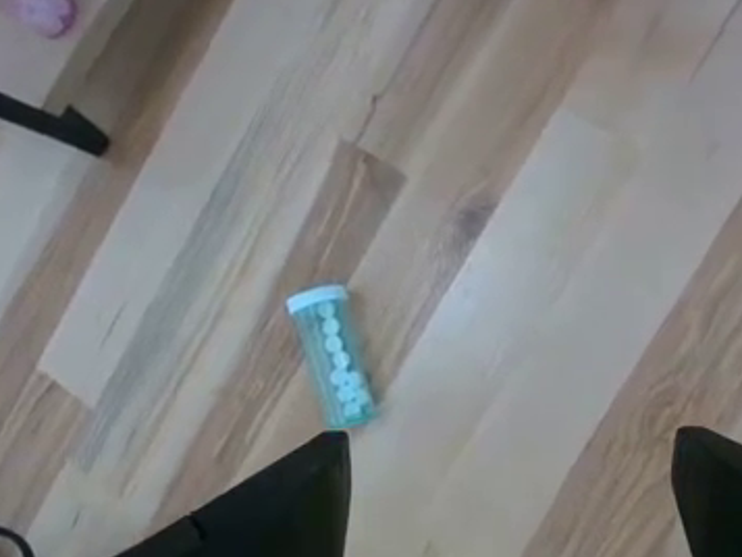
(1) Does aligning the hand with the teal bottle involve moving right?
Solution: nope
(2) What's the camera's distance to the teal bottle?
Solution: 12in
